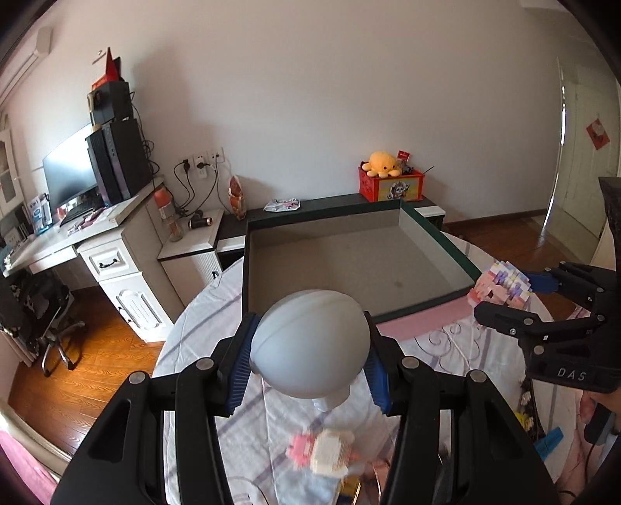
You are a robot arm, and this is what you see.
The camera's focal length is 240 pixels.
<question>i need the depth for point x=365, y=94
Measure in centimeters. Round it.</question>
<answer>Roughly 106 cm.</answer>
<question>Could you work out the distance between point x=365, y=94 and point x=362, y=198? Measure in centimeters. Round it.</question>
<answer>Close to 60 cm.</answer>
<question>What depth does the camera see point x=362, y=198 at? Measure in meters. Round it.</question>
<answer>It's 1.31 m away.</answer>
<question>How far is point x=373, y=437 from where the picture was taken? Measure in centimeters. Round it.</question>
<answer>16 cm or so.</answer>
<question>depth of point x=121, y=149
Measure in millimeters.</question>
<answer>Roughly 739 mm from the viewpoint.</answer>
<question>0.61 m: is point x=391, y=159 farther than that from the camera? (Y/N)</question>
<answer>Y.</answer>
